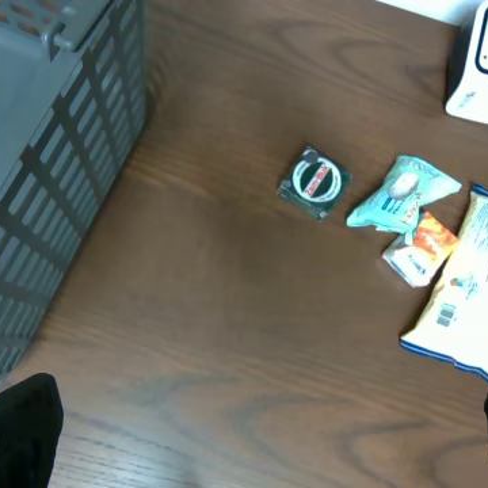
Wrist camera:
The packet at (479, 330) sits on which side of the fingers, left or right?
right
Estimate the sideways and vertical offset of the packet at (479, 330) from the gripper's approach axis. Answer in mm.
right: 209 and down: 199
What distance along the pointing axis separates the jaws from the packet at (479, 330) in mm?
287
